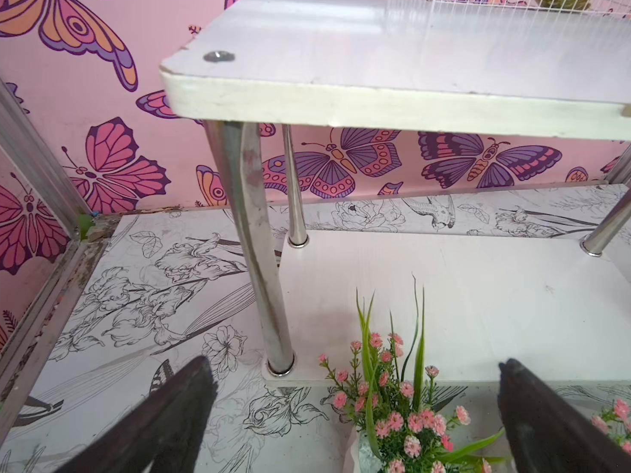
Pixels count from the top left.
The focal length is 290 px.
Relative to the TCP, is the metal leg at (232, 136) off to the right?
no
What vertical jog, in the tool frame, puts the fingertips in line with the metal leg at (232, 136)? Tell me briefly.
5.8 centimetres up relative to the gripper axis.
The metal leg at (232, 136) — depth? Tell me briefly.
Approximately 12.5 centimetres.
